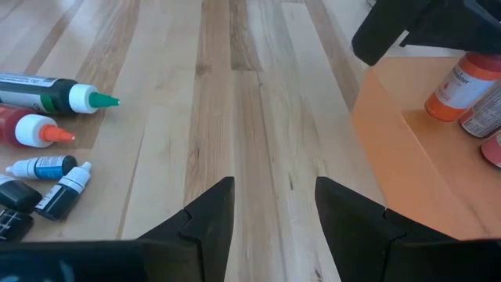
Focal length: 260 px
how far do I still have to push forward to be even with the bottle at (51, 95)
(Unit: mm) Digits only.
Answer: 132
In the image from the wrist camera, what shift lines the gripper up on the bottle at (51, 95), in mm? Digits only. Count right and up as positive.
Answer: (-191, +16)
